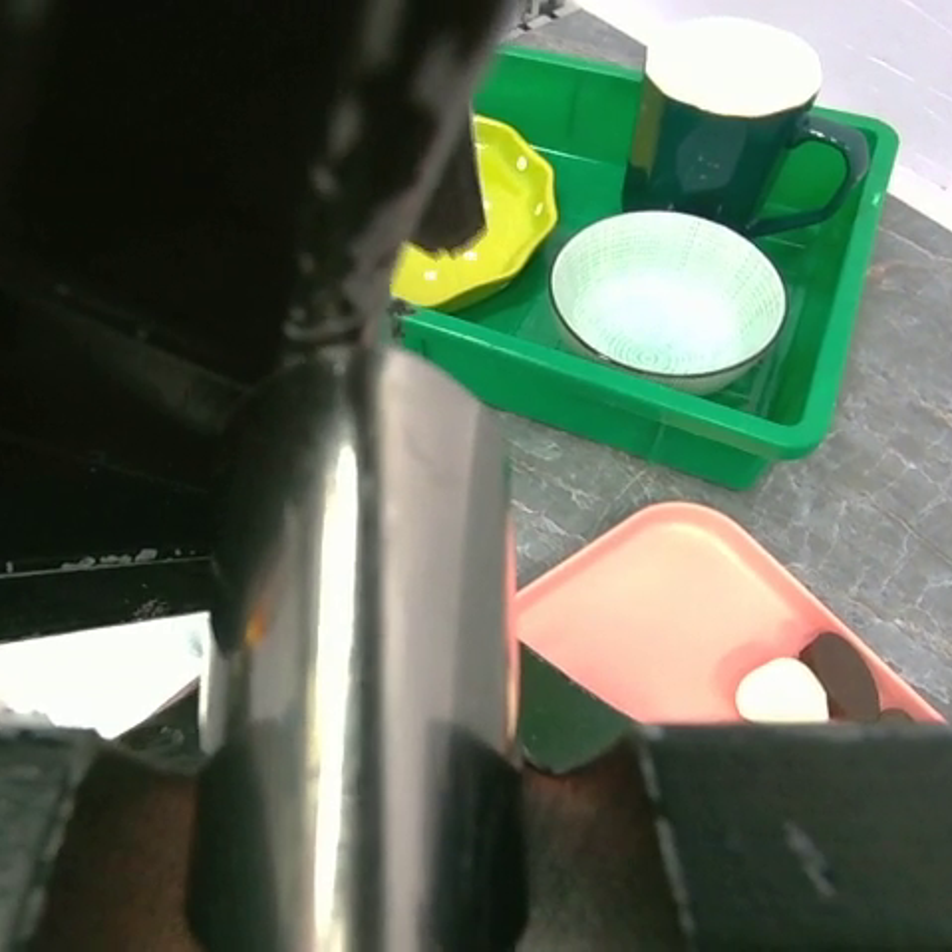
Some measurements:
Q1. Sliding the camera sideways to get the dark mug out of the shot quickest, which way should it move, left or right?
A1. left

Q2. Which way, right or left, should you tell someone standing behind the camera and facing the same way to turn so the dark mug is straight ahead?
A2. right

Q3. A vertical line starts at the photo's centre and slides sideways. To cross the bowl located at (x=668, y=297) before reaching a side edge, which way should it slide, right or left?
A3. right

